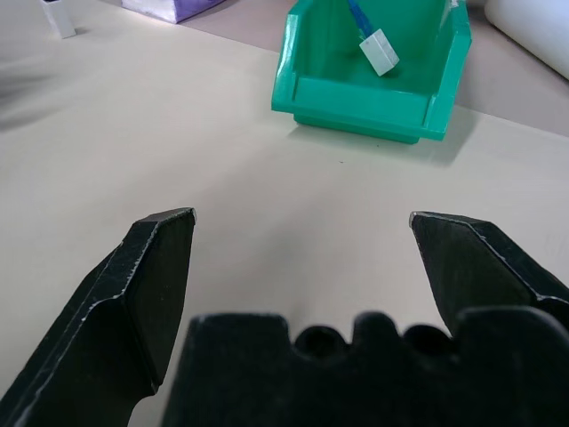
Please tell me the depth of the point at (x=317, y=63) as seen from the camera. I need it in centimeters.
29.5 centimeters.

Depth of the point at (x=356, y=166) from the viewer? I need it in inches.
9.5 inches.

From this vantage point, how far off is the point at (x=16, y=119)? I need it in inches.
11.6 inches.

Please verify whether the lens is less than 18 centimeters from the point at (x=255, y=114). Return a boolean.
False

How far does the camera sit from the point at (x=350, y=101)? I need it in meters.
0.228 meters.

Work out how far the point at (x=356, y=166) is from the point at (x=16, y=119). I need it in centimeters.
28.4 centimeters.

